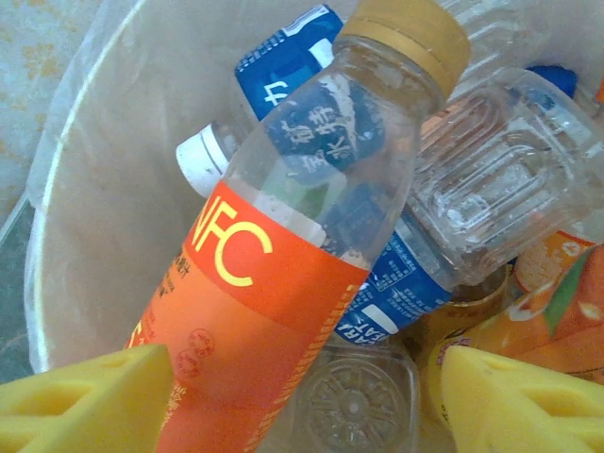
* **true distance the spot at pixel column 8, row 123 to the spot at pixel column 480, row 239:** 0.657 metres.
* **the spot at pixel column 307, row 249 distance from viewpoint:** 0.099 metres.
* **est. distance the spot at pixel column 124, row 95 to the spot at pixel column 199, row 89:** 0.035 metres.
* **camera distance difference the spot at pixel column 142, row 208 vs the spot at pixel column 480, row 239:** 0.025 metres.
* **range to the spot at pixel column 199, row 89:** 0.172 metres.
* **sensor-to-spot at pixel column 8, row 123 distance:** 0.536 metres.
